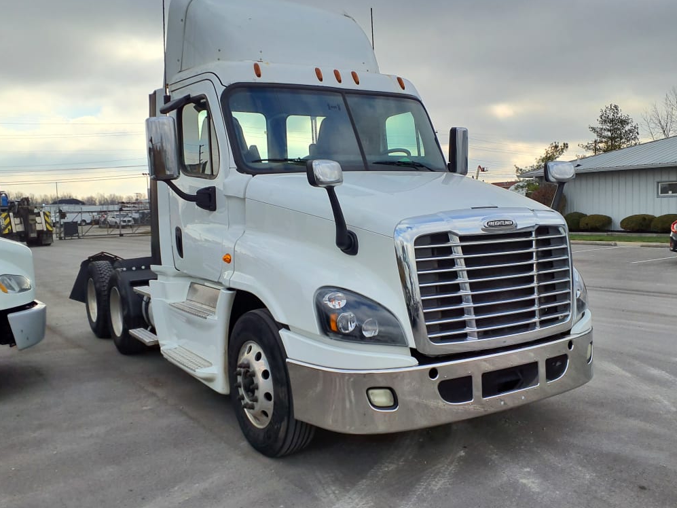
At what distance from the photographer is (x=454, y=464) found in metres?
3.98

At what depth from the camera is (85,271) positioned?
8.52 metres

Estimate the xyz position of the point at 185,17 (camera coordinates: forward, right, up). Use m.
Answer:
(5.65, -1.36, 2.10)

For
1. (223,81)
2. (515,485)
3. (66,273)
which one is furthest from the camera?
(66,273)

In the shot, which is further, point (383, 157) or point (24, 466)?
point (383, 157)

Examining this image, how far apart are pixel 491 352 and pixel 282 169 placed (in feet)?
6.54

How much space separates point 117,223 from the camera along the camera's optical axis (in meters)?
53.9

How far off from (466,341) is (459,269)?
0.42 metres

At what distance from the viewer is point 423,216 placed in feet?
12.0

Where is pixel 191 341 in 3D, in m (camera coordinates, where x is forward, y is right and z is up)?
(5.08, -1.17, -0.69)

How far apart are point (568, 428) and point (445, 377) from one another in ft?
5.02

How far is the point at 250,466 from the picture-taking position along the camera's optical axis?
4061 mm

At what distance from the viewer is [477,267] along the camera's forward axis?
3697 millimetres

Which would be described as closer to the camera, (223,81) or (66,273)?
(223,81)

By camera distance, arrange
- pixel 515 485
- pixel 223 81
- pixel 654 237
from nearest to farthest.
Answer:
pixel 515 485 < pixel 223 81 < pixel 654 237

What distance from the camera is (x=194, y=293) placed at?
5144 millimetres

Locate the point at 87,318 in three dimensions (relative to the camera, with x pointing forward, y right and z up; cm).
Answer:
(940, -365, -95)

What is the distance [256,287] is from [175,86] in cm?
238

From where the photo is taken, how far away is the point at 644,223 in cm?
2440

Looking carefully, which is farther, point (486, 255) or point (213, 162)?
point (213, 162)

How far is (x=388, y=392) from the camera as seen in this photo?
3538 millimetres

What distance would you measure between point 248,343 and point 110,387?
8.04 ft

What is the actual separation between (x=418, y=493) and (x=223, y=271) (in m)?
2.05
